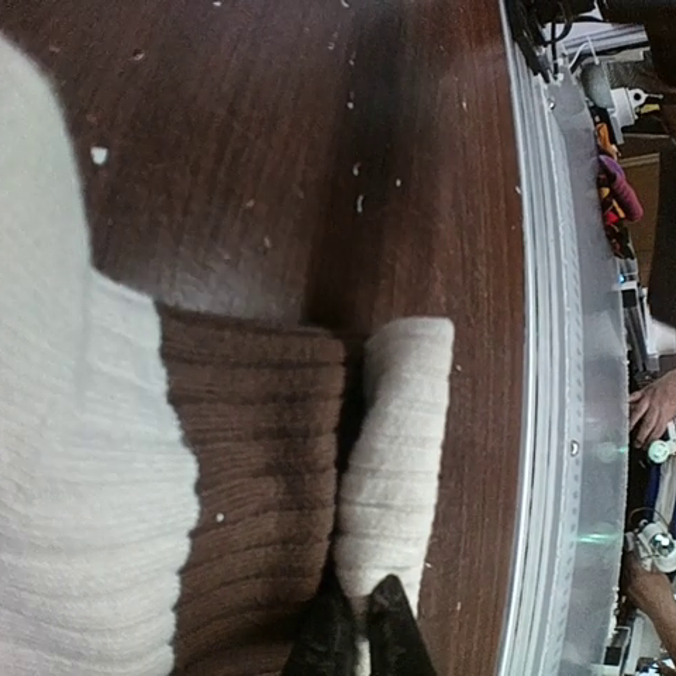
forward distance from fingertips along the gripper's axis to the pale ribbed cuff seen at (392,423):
17 millimeters
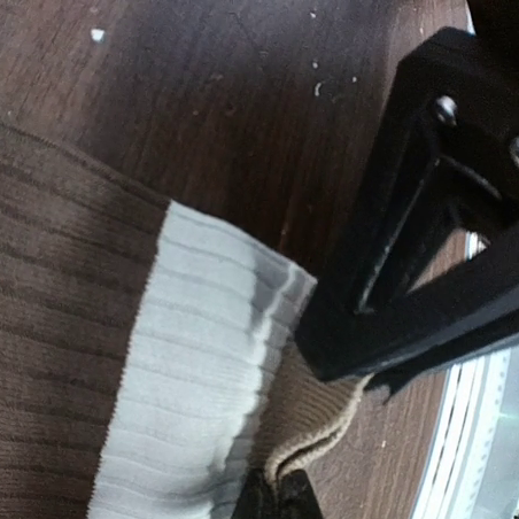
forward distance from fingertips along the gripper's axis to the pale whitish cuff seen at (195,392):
5 millimeters
